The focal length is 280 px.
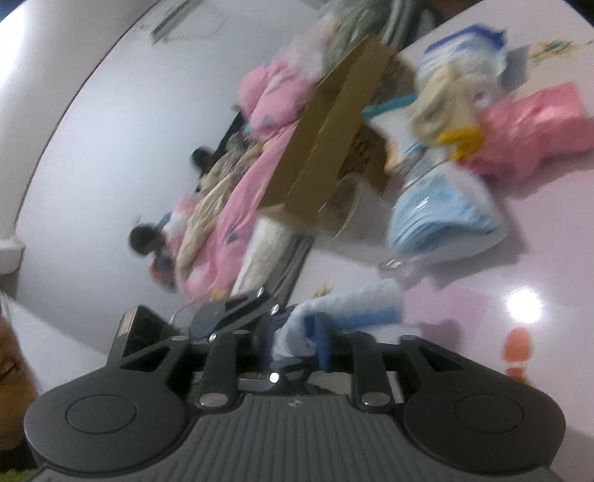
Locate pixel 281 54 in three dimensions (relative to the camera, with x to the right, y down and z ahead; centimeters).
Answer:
(-4.8, -66.7, 75.0)

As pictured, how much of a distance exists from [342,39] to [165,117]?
2159 mm

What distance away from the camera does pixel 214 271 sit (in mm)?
803

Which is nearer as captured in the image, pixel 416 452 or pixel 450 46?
pixel 416 452

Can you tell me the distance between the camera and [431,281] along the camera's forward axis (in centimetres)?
21.5

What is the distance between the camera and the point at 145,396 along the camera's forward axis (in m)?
0.056

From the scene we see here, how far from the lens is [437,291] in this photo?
8.01 inches

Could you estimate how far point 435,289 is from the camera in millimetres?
207

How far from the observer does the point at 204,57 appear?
2.208m

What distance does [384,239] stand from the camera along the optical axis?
0.244 meters

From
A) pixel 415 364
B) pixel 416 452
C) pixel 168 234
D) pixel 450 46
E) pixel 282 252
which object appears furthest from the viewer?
pixel 168 234

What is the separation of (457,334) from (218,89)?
2.845m

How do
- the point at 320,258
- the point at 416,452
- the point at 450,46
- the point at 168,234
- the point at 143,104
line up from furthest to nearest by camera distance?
the point at 143,104, the point at 168,234, the point at 320,258, the point at 450,46, the point at 416,452

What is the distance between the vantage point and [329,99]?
1.675ft

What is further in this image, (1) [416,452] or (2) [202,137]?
(2) [202,137]

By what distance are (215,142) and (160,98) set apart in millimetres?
760

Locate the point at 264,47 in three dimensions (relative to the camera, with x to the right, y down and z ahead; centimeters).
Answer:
(-33.5, -226.0, 239.0)

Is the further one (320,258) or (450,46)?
(320,258)

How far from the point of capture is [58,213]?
75.73 inches

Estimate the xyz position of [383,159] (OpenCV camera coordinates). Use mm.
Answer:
(113, -123, 329)

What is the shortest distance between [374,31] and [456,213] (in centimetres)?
76.9

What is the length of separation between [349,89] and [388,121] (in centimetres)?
8.6

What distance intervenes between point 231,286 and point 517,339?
0.672 m
